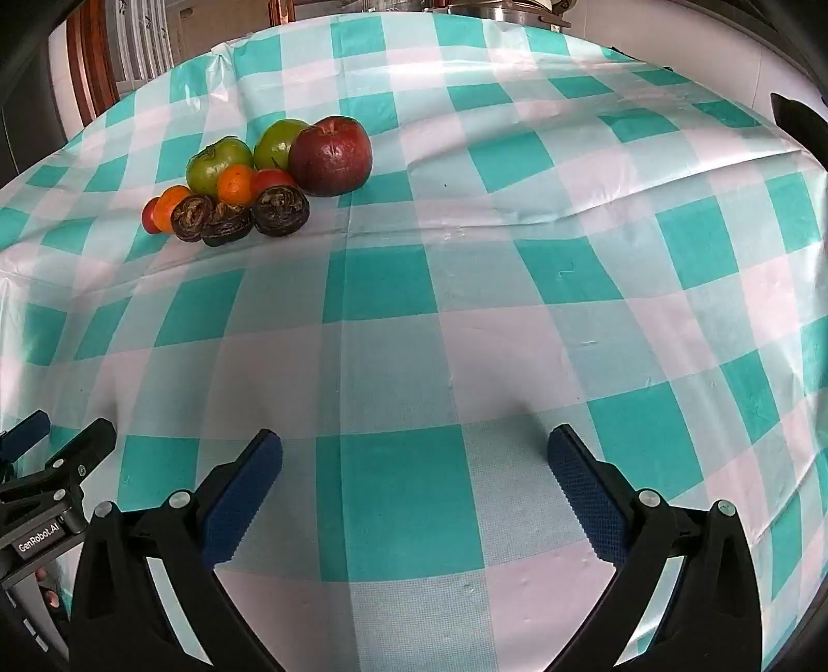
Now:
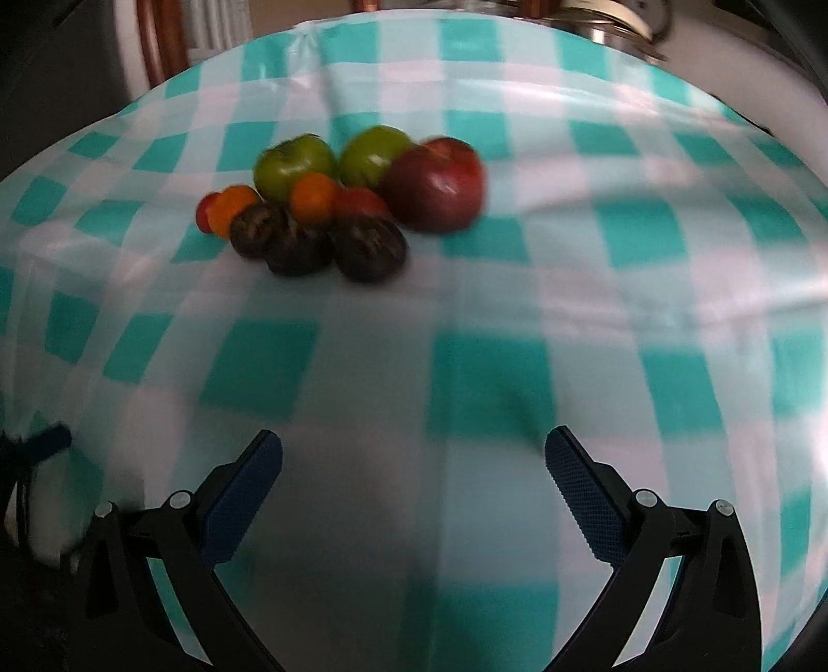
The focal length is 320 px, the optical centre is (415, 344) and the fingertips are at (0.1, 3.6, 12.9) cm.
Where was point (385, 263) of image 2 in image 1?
[289, 215]
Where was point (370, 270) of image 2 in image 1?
[279, 223]
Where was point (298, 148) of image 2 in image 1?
[220, 148]
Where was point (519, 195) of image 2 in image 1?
[408, 153]
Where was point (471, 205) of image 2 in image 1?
[358, 165]
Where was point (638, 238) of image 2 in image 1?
[510, 163]
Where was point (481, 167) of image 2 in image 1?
[364, 134]
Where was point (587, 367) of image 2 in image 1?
[461, 260]
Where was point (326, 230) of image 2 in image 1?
[247, 205]
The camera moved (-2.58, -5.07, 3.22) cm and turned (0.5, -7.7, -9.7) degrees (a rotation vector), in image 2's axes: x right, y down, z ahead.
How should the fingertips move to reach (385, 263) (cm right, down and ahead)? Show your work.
In image 1: (289, 215)
Lens distortion: too large to triangulate
Estimated depth ≈ 16.4 cm
Right of the camera ≈ -1.6 cm
Down from the camera ≈ -4.3 cm
From the fingertips = (right, down, depth) − fingertips = (-1.6, -4.3, 16.4) − (0.1, 3.6, 12.9) = (-1.7, -7.9, 3.5) cm
Between the fingers? no
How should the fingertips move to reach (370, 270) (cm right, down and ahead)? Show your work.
In image 1: (279, 223)
Lens distortion: too large to triangulate
Estimated depth ≈ 16.4 cm
Right of the camera = (x − centre x) × depth / focal length = (370 − 415) × 16.4 / 320 = -2.3 cm
Down from the camera = (y − centre y) × depth / focal length = (270 − 344) × 16.4 / 320 = -3.8 cm
From the fingertips = (right, down, depth) − fingertips = (-2.3, -3.8, 16.4) − (0.1, 3.6, 12.9) = (-2.4, -7.4, 3.5) cm
Between the fingers? no
